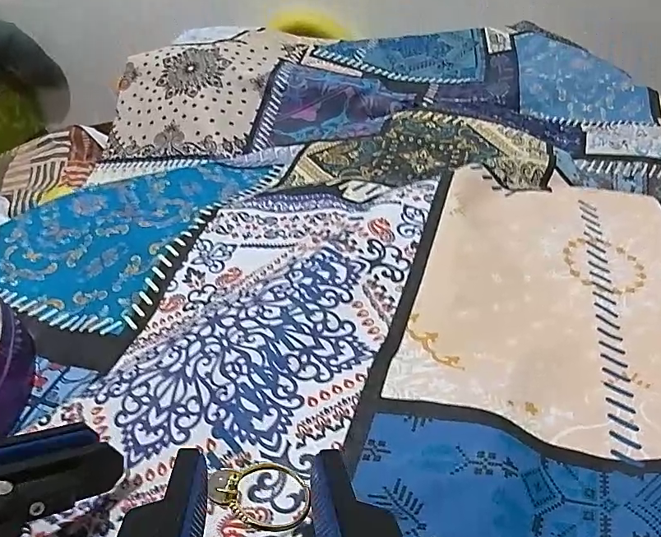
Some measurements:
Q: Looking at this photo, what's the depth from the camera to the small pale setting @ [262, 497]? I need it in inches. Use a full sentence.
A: The estimated depth of the small pale setting @ [262, 497] from the camera is 5.9 in.
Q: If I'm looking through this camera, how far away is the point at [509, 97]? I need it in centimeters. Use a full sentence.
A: The distance from the camera to the point at [509, 97] is 61.2 cm.
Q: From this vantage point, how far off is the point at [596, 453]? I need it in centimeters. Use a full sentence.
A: In camera coordinates, the point at [596, 453] has a depth of 15.9 cm.
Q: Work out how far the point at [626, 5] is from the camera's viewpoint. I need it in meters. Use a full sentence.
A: The depth of the point at [626, 5] is 1.130 m.
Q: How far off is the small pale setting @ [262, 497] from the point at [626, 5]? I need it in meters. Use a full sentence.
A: The estimated distance from the small pale setting @ [262, 497] to the point at [626, 5] is 1.568 m.
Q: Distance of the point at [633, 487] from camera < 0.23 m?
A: yes
